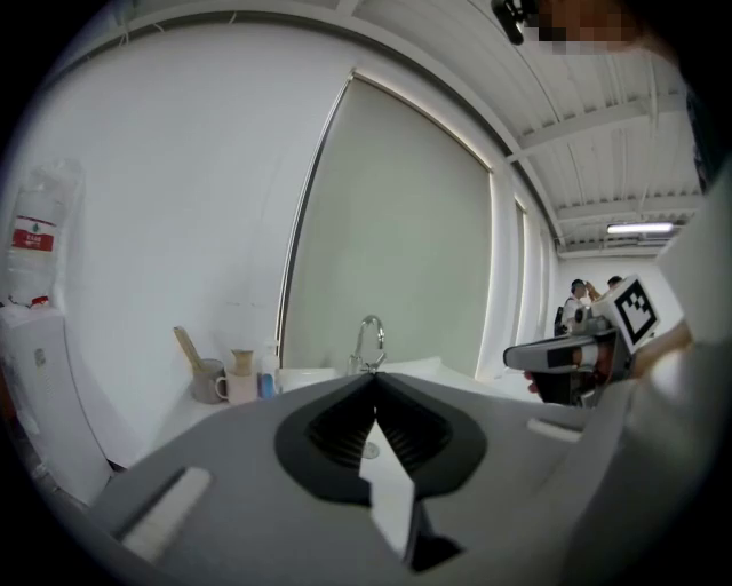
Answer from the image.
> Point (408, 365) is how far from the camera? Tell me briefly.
Relative to the camera, point (408, 365) sits at a depth of 717 mm.
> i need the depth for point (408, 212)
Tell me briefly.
The distance between the lens and point (408, 212) is 871 mm.
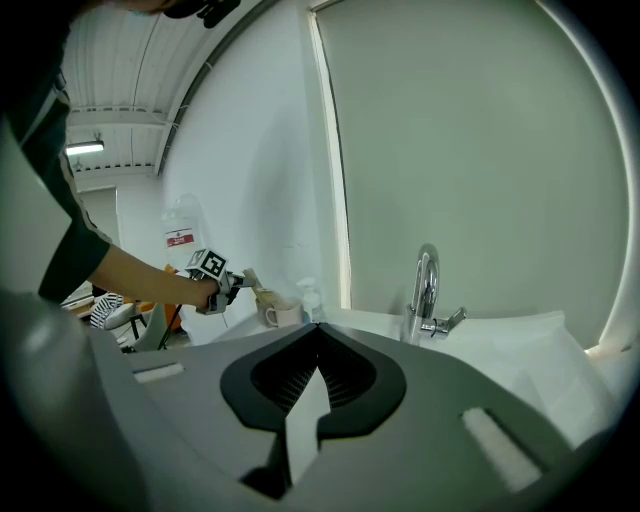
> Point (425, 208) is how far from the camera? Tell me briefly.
Relative to the camera, point (425, 208) sits at a depth of 393 mm.
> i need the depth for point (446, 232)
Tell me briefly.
The distance between the lens and point (446, 232) is 374 mm.
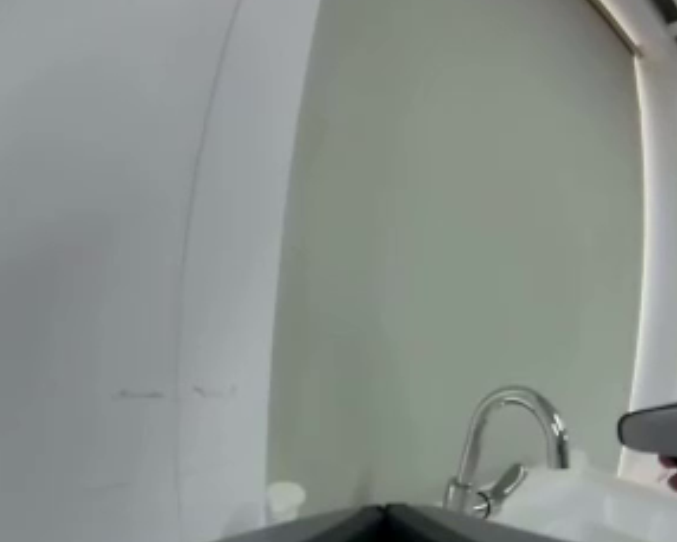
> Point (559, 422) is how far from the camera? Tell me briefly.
Relative to the camera, point (559, 422) sits at a depth of 307 mm.
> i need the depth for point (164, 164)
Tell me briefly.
The distance between the lens and point (164, 164) is 332 mm.
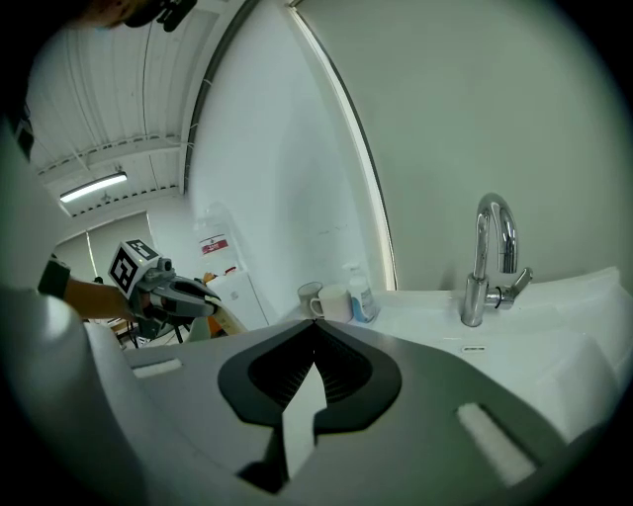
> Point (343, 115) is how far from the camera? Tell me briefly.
Relative to the camera, point (343, 115) sits at a depth of 389 mm.
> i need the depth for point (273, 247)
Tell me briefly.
The distance between the lens and point (273, 247) is 708 mm.
